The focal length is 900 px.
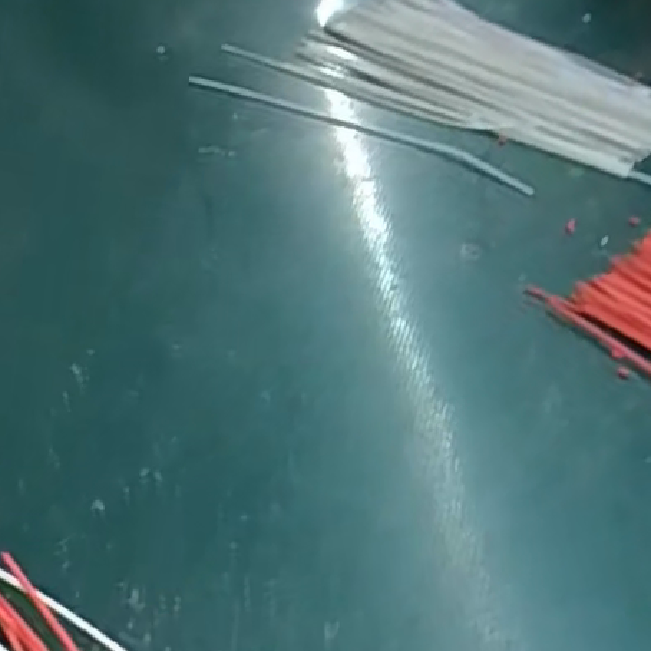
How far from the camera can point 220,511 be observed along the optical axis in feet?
0.693

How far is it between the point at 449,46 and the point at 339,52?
0.141ft

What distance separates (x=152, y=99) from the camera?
0.342m

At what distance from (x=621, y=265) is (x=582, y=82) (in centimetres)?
9.3

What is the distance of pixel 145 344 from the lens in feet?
0.830

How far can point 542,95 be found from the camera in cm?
33.5

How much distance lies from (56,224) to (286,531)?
141mm

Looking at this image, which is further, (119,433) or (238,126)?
(238,126)

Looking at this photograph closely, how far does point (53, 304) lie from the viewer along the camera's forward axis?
0.867 feet

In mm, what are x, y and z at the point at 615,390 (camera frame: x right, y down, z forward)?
(78, 18, 245)

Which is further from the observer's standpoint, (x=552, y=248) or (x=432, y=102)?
(x=432, y=102)

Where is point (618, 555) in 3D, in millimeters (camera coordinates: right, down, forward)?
(68, 54, 210)

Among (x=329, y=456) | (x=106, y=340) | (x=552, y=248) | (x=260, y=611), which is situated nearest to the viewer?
(x=260, y=611)

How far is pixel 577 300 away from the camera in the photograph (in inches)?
10.41

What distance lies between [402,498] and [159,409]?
6.8 cm

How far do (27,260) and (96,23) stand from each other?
150 millimetres

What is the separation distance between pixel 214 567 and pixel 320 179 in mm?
147

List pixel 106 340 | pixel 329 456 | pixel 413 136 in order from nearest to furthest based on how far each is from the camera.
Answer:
pixel 329 456 < pixel 106 340 < pixel 413 136

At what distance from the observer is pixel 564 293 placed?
268mm

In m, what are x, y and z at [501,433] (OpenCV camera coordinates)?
(0.046, 0.028, 0.234)

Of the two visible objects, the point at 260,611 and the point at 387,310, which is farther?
the point at 387,310

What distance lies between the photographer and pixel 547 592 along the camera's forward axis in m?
0.201

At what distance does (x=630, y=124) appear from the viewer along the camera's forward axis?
1.059 feet
